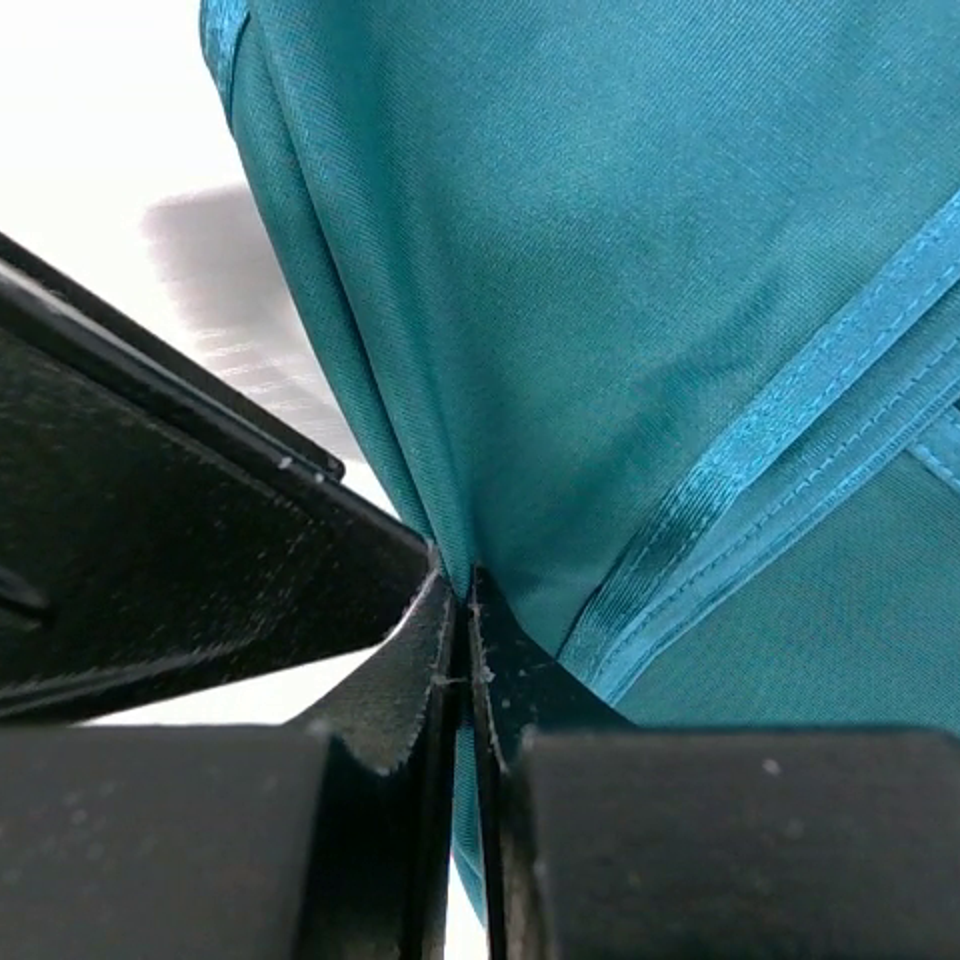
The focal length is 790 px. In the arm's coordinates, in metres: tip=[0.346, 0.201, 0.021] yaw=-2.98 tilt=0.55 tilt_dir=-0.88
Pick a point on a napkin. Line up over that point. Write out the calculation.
Napkin: at (695, 263)
Spot straight below the gripper: (462, 587)
Offset right in the image ~ 0.036 m
Offset up in the image ~ 0.060 m
Image right, in the arm's axes = (cos(yaw), sin(yaw)) = (cos(-2.98), sin(-2.98)) = (-0.987, -0.161)
Image up, in the arm's axes = (-sin(yaw), cos(yaw)) = (0.161, -0.987)
Move = offset right * image right + offset up * image up = 0.036 * (-0.987, -0.161) + 0.060 * (0.161, -0.987) = (-0.026, -0.065) m
Goal = tip + move = (0.346, 0.201) + (-0.026, -0.065) = (0.320, 0.136) m
Length of the move = sqrt((-0.026)**2 + (-0.065)**2) = 0.070 m
Already lined up (within 0.02 m)? 0.070 >= 0.02, so no
